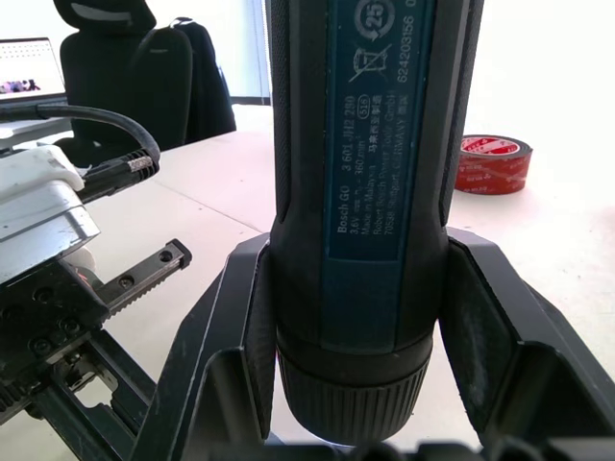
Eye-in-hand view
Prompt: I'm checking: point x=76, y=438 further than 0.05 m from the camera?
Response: Yes

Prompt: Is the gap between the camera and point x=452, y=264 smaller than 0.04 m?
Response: No

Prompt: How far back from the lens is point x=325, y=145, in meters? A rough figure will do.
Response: 0.06 m

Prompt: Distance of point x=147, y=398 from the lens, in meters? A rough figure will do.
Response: 0.12 m

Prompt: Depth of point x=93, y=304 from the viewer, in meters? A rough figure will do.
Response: 0.12 m

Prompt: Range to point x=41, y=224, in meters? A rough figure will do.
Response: 0.09 m

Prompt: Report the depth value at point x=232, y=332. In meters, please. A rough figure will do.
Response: 0.06 m

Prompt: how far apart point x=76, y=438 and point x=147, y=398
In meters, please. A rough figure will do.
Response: 0.02 m

